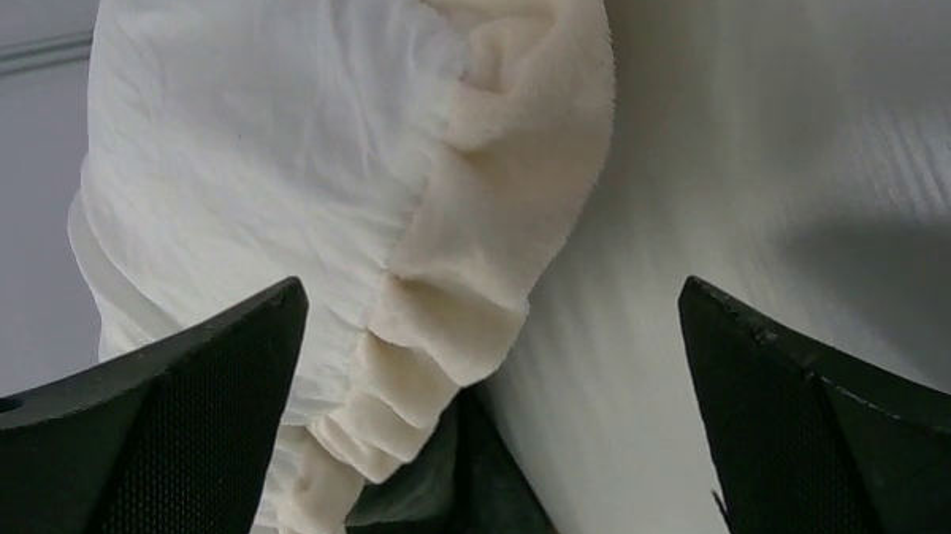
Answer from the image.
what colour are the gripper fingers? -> they're a very dark, blackish colour.
Still short of the frill at column 492, row 183 after the jaws advance 9 cm straight ahead? Write 1 for yes and 0 for no. -> 0
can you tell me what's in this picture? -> a white cushion-like thing with a fluffy cream ruffled edge lies on a pale surface, with some dark green material below it and two dark gripper fingers in front.
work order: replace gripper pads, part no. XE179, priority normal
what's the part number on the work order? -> the part number is XE179.
